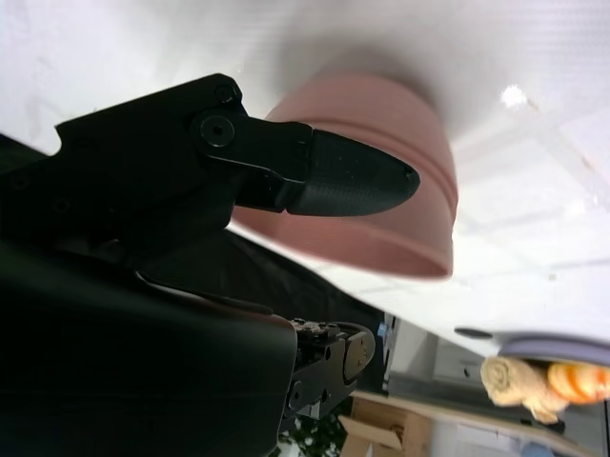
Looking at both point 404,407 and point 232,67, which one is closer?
point 232,67

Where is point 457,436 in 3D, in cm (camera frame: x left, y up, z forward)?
(-71.8, -98.4, 177.7)

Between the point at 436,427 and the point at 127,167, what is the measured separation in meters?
2.18

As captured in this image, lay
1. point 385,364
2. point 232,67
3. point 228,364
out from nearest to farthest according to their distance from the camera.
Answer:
point 228,364 → point 232,67 → point 385,364

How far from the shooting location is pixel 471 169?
10.40 inches

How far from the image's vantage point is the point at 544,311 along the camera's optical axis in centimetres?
46.3

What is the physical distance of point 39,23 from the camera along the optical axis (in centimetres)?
23.6

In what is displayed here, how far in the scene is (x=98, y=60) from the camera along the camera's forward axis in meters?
0.26

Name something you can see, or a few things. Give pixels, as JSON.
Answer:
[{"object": "bowls", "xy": [381, 239]}]

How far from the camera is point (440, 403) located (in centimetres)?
164.3

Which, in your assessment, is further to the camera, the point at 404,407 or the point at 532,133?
the point at 404,407

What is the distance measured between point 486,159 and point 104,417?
25.5 cm

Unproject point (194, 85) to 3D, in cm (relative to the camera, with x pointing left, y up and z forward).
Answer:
(2.9, 3.8, 9.7)

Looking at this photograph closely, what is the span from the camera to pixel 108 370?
0.216ft

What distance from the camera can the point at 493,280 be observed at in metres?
0.42

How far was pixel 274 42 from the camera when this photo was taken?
0.21 meters

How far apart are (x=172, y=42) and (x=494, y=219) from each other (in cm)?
27.5

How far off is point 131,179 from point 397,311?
58.0cm
